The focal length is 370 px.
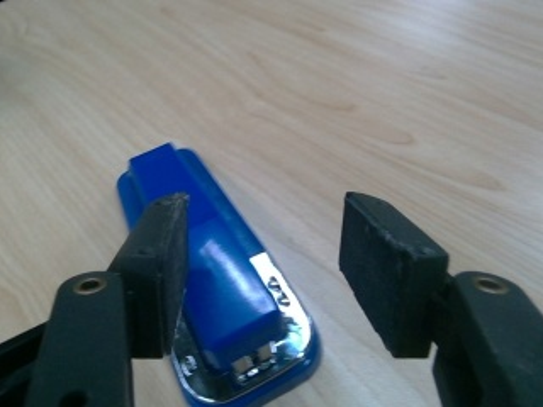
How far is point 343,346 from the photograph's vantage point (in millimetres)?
153

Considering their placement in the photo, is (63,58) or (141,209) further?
(63,58)

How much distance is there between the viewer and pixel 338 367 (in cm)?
14.8

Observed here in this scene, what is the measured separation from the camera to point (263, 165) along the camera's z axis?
212 mm

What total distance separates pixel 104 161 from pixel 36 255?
0.223 ft

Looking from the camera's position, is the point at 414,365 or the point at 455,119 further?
the point at 455,119

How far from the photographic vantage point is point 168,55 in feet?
0.93

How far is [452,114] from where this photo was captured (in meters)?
0.23

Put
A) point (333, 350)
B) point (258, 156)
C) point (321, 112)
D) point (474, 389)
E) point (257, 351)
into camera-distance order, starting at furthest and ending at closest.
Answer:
point (321, 112), point (258, 156), point (333, 350), point (257, 351), point (474, 389)

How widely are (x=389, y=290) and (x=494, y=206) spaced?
14.1 cm

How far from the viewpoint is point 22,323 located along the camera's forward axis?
0.16m

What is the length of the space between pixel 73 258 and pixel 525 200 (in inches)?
8.91

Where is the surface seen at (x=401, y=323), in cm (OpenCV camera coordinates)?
(2.5, 2.4, 7.5)

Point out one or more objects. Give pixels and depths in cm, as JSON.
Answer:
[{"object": "stapler", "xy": [218, 273], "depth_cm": 13.1}]

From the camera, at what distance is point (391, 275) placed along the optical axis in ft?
0.25

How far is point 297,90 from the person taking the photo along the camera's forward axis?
250 millimetres

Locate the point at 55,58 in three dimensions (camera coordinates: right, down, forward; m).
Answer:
(-0.181, -0.122, 0.291)

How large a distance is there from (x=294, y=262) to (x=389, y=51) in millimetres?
181
